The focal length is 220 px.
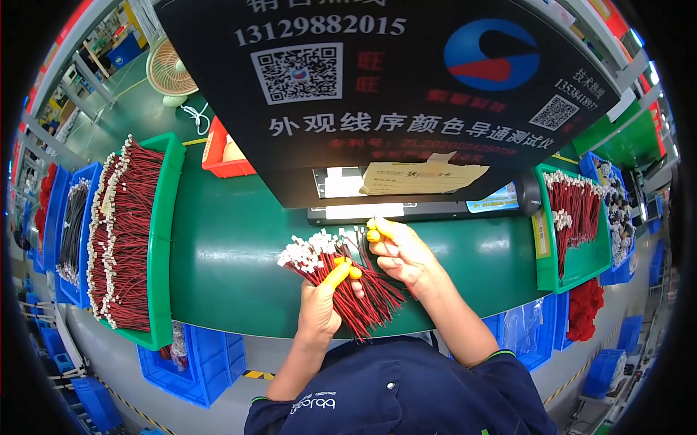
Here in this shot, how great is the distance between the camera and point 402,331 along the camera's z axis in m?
0.332

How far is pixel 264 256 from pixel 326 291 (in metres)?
0.145

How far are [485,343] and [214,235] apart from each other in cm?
51.3

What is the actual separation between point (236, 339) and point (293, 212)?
0.960 metres

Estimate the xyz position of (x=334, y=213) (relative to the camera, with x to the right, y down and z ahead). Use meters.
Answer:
(-0.018, -0.004, 0.322)

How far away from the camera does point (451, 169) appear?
109mm

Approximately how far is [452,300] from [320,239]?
0.690 feet

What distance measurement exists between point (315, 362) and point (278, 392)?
10.3 centimetres

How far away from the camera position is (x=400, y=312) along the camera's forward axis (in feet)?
1.110

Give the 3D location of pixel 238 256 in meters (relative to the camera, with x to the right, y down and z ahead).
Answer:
(-0.192, 0.071, 0.354)

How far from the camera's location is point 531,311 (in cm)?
73.9

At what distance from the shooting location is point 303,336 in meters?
0.264

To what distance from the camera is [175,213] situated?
14.59 inches

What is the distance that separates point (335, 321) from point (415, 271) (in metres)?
0.131

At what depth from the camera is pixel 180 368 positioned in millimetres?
603

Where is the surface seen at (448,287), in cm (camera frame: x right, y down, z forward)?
(14.4, 10.3, 28.4)

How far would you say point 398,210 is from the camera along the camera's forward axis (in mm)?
324

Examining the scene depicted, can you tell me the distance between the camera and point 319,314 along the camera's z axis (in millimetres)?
262
